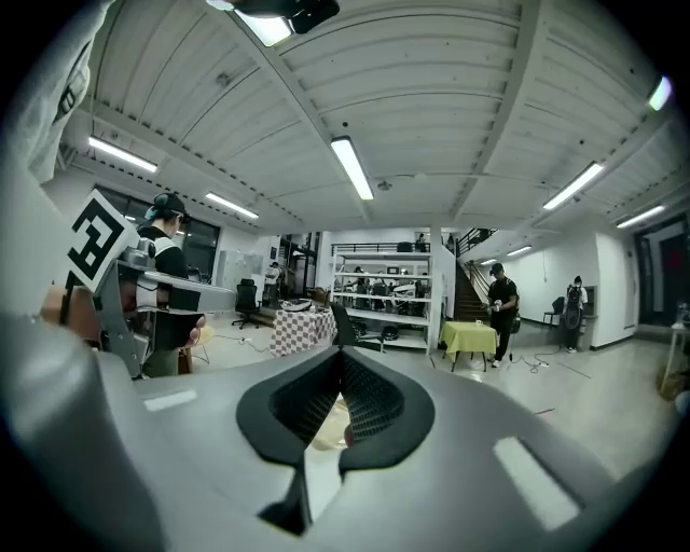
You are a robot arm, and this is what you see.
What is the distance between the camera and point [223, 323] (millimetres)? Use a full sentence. The depth of point [223, 323] is 3239 millimetres.
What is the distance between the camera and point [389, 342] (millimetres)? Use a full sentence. The depth of point [389, 342] is 2853 millimetres.
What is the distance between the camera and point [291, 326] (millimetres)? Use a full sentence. The depth of point [291, 326] is 1994 millimetres.
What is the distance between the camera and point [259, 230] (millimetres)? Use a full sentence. The depth of point [259, 230] is 5008 millimetres.
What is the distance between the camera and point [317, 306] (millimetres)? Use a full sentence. The depth of point [317, 306] is 2252 millimetres.
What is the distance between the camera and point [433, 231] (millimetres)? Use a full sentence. The depth of point [433, 231] is 3277 millimetres.
